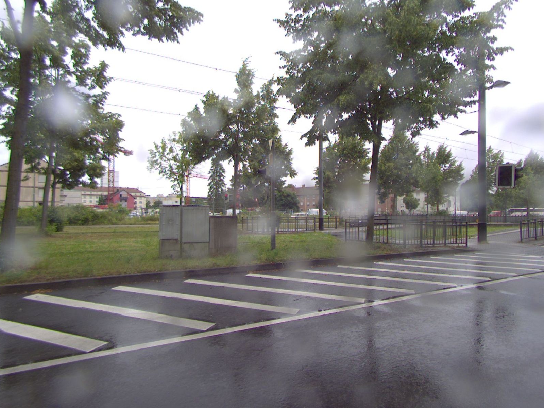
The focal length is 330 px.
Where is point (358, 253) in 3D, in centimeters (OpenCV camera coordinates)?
(243, 135, 943)

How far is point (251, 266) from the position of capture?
760 cm

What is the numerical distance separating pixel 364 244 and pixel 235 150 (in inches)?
436

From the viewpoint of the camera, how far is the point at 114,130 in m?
16.0

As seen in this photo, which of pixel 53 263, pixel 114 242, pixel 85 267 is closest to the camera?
pixel 85 267

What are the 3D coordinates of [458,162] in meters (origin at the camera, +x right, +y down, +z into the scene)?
(27.67, -6.02, 50.54)

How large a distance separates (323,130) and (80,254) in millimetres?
7868

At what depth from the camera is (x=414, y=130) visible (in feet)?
42.0

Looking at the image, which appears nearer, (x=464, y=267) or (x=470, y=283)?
(x=470, y=283)

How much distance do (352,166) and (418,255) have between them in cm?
3080

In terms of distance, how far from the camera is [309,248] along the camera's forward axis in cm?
1050

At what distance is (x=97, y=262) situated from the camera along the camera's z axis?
7.60 m

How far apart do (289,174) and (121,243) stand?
25.2m

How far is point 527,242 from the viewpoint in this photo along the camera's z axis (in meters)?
14.5

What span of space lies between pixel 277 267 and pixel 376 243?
4.84 metres

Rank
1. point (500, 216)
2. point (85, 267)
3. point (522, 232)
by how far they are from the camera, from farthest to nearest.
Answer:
point (500, 216), point (522, 232), point (85, 267)

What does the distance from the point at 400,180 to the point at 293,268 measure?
4041 cm

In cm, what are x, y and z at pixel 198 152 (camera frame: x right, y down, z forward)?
(-434, -288, 1959)

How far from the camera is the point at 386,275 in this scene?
7.29 meters

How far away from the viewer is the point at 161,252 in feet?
28.1

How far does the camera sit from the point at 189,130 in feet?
61.3

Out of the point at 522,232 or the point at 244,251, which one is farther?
the point at 522,232
